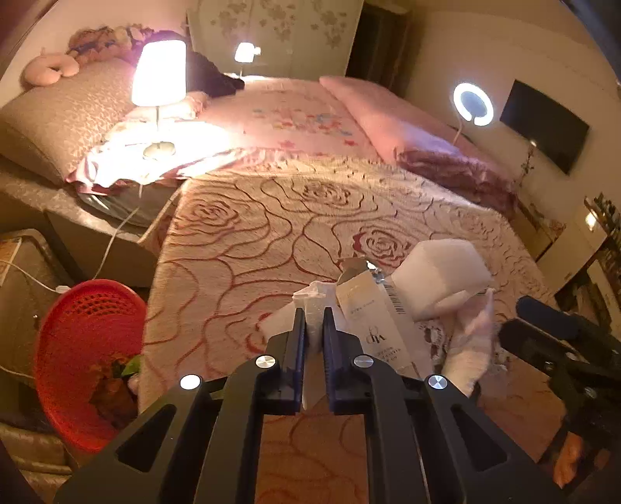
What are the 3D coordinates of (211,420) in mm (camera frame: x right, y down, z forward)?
(-32, 53, 61)

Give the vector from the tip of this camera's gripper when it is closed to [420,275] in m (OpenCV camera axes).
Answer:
(0.080, -0.022, 0.029)

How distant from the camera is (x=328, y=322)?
105mm

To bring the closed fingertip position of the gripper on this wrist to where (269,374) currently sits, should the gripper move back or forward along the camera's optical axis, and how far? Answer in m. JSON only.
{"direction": "back", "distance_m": 0.057}

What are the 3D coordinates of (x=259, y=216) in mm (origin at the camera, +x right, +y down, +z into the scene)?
(-51, -42, 237)

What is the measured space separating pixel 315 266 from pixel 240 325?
3.27 inches

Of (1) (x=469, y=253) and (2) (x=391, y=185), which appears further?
(2) (x=391, y=185)

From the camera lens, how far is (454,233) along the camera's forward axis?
0.301 metres

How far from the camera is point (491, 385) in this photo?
0.421 feet

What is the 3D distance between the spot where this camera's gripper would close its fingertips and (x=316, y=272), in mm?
80

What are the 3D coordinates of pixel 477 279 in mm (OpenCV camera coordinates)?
(133, 17, 157)

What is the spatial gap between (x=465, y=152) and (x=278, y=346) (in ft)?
3.609

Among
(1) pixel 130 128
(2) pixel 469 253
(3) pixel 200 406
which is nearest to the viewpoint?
(3) pixel 200 406

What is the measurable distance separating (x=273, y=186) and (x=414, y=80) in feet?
11.972

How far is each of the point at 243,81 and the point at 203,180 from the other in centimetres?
158.8

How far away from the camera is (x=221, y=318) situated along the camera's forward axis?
161mm

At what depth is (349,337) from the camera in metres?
0.097

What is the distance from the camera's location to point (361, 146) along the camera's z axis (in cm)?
79.6

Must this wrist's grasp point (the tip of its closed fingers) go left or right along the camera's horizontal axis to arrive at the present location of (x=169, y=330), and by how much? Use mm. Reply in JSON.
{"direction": "left", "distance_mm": 99}

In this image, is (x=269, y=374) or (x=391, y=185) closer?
(x=269, y=374)

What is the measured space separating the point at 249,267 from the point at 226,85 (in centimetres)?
140.2

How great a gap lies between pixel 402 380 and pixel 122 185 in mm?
743

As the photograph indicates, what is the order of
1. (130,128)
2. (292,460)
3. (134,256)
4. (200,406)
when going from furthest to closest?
(130,128) → (134,256) → (292,460) → (200,406)

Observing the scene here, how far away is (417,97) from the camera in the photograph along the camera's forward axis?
2.530 meters

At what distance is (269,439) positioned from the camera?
0.115 m

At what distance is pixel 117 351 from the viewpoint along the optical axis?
0.248 metres
